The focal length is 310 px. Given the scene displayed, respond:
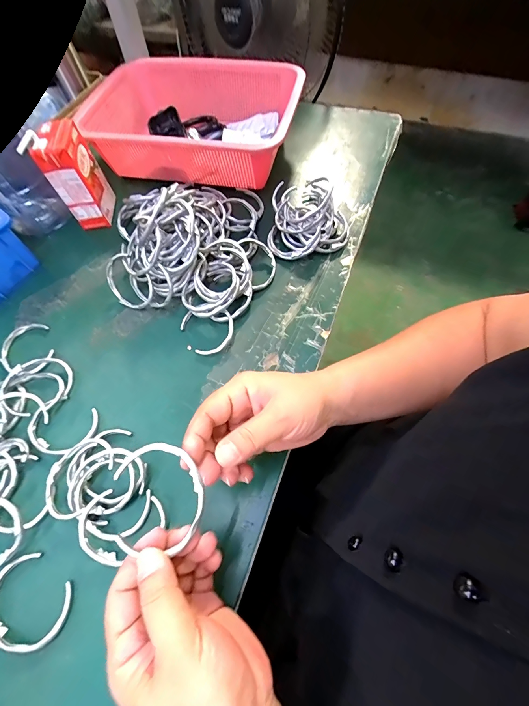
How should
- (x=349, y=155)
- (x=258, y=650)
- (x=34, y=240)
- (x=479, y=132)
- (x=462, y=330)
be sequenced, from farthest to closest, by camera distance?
(x=479, y=132) > (x=349, y=155) > (x=34, y=240) > (x=462, y=330) > (x=258, y=650)

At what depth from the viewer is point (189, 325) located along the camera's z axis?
14.24 inches

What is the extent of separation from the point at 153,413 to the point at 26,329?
19.4 cm

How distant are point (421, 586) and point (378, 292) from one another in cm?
117.8

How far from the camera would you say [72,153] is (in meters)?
0.379

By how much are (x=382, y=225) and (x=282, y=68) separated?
1.120 meters

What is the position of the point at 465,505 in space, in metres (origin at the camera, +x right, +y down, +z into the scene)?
(0.106, 0.080, 0.166)

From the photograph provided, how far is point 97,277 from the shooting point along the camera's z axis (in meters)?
0.401

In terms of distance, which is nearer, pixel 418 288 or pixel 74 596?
pixel 74 596

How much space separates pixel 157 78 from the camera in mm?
500

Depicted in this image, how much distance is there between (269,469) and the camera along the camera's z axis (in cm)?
28.5

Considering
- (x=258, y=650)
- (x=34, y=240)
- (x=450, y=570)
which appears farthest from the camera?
(x=34, y=240)

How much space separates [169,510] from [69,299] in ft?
0.928

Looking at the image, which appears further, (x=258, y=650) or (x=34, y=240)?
(x=34, y=240)

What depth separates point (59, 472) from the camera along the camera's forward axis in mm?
284

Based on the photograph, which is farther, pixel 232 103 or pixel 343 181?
pixel 232 103

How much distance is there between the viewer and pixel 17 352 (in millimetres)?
354

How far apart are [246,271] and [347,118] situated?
396 millimetres

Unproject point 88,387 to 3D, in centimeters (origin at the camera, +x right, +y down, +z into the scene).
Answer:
(-18.7, 3.6, 33.4)

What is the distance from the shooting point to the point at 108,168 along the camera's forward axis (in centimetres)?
47.9

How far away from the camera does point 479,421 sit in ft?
0.616

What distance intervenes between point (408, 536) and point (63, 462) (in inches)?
11.37

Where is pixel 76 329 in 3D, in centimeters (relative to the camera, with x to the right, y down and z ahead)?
(-22.1, -2.8, 36.9)
